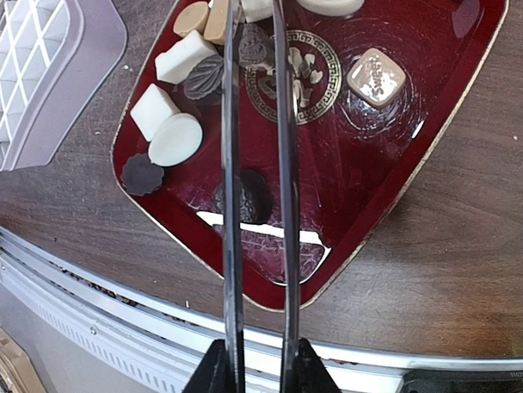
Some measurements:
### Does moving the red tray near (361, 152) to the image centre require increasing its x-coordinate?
no

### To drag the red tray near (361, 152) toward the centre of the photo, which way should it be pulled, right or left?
left

